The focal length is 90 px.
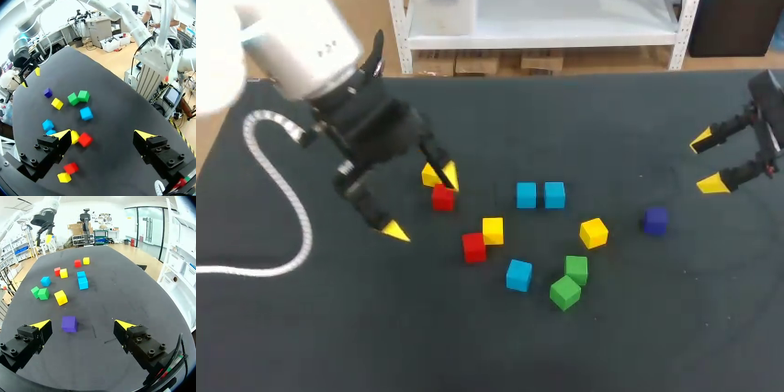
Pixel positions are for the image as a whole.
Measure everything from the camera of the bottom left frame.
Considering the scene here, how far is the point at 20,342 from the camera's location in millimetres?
38

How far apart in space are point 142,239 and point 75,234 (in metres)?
3.326

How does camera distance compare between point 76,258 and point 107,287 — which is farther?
point 76,258

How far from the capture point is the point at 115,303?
25.8 centimetres

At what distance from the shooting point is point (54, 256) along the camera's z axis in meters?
0.587

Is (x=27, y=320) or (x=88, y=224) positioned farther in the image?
(x=88, y=224)

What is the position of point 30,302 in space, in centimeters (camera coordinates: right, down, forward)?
(-24.6, 3.6, 24.5)

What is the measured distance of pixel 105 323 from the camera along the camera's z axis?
212 mm

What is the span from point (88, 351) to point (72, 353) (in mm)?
36

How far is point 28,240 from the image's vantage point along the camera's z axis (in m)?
2.510

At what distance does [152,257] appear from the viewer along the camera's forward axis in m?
2.802

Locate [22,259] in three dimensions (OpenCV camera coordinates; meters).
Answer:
(-3.900, -1.824, 2.934)

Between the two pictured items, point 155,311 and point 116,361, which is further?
point 155,311

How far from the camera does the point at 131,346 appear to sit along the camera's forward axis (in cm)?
6.2

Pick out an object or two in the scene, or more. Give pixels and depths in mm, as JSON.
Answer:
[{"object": "purple cube", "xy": [68, 323], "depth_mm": 176}]

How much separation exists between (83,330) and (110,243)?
4702mm

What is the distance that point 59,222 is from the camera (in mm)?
2774

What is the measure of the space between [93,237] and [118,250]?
1317mm
